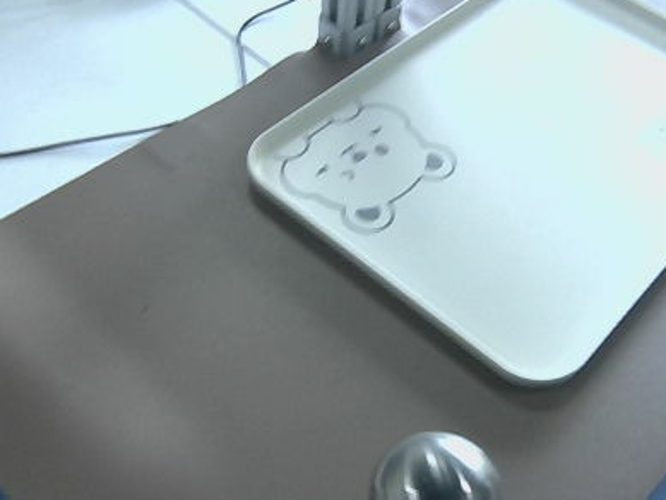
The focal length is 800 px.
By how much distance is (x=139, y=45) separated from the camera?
0.86m

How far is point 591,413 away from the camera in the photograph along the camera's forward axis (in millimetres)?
433

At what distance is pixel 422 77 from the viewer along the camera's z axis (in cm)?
59.3

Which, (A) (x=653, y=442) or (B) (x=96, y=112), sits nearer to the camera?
(A) (x=653, y=442)

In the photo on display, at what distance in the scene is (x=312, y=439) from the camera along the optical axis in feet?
1.38

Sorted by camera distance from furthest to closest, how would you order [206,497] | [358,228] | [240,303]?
[358,228] > [240,303] > [206,497]

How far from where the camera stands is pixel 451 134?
0.56 meters

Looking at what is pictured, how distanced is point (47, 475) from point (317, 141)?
271 mm

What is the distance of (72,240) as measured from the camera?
0.50m

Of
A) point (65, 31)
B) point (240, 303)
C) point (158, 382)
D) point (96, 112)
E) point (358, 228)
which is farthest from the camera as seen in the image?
point (65, 31)

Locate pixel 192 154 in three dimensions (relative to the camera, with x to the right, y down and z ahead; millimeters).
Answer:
(-94, -63, 548)

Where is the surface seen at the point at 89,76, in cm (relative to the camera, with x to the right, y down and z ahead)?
(-24.2, -17.3, 82.6)

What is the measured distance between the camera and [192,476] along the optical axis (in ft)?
1.34

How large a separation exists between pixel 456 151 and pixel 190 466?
27.7cm

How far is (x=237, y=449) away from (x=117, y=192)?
19.8 cm

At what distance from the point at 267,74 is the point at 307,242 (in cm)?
16.3

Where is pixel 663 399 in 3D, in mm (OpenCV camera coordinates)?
(188, 85, 440)

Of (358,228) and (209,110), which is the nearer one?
(358,228)

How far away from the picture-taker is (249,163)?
0.53 meters

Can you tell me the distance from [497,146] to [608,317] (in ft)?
0.49

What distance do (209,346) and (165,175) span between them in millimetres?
137

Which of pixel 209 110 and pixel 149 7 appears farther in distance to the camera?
pixel 149 7

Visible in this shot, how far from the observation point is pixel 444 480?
0.13 metres
